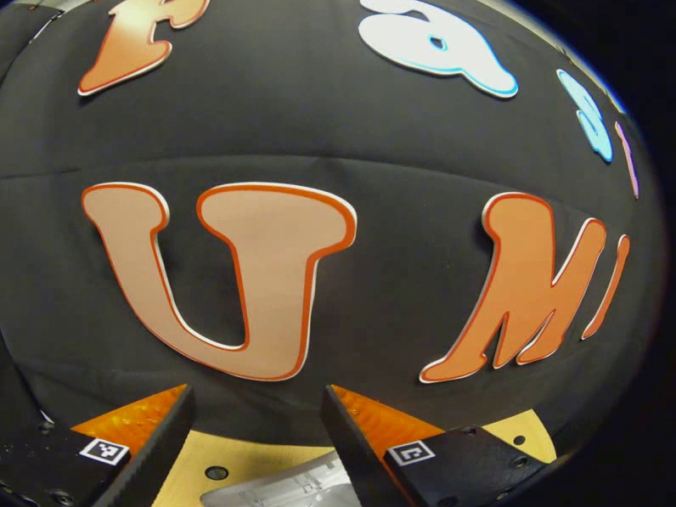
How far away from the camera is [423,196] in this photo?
10.89 inches

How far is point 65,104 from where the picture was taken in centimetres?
17.9

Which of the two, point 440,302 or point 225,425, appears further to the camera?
point 225,425

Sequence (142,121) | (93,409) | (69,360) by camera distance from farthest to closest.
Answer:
(93,409) > (69,360) > (142,121)

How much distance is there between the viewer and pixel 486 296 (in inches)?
12.45

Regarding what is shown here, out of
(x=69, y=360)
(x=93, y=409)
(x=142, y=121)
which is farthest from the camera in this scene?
(x=93, y=409)

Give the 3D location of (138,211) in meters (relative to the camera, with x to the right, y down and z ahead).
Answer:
(-0.215, -0.056, 0.236)

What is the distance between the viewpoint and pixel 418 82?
25.0cm

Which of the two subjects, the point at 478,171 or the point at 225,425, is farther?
the point at 225,425

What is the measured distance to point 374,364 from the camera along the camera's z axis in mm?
339

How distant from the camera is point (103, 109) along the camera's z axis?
200 mm

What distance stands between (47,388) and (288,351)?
0.559 metres

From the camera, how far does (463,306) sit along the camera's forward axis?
1.048 ft

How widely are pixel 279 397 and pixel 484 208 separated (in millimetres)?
409

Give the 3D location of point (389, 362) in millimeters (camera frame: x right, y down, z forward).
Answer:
(78, 162, 339)

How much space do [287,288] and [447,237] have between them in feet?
0.618

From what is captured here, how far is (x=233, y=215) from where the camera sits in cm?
22.8

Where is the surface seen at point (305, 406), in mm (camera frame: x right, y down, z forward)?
(-35, 276, 371)

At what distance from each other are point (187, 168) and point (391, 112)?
229mm

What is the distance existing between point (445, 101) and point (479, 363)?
0.410m

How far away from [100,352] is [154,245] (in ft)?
0.889

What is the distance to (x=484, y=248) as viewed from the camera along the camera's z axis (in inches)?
11.93

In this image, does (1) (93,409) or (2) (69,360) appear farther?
(1) (93,409)
